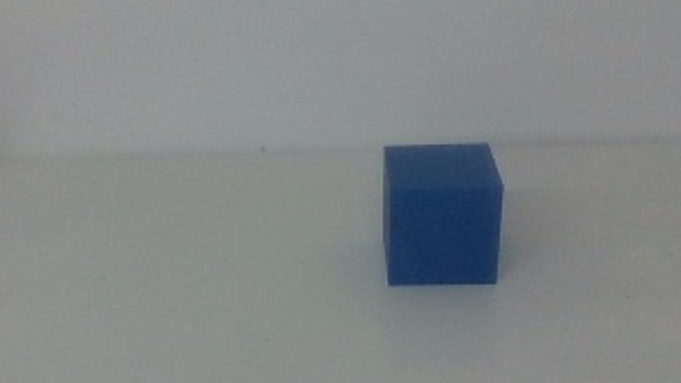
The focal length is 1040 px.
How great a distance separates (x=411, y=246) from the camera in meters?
0.469

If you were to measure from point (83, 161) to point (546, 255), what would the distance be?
0.946ft

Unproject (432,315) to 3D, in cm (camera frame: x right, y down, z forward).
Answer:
(4.1, 5.5, 46.4)

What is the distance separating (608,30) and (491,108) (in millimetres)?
75

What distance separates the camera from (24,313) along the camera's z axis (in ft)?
1.540

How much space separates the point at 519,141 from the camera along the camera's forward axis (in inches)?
24.87

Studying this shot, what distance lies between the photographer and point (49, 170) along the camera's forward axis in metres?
0.623

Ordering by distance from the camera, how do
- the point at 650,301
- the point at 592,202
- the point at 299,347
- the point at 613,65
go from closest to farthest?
the point at 299,347 → the point at 650,301 → the point at 592,202 → the point at 613,65

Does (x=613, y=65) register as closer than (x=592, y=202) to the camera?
No

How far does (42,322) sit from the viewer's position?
46.3cm

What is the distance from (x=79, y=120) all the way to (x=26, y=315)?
0.608ft

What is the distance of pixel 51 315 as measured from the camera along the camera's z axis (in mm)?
467

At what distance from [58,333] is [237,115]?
0.694 feet

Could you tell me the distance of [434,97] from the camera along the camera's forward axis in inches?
24.37

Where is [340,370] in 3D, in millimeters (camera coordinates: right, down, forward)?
(0, 74, 425)

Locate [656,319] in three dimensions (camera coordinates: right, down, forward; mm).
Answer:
(136, 56, 459)

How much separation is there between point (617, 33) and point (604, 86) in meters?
0.031

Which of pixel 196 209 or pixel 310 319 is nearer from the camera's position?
pixel 310 319

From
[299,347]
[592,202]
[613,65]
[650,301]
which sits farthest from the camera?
[613,65]

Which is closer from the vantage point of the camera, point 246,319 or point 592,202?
point 246,319

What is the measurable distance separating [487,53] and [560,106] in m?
0.055

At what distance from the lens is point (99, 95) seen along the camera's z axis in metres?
0.617

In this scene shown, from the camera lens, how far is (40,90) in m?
0.615
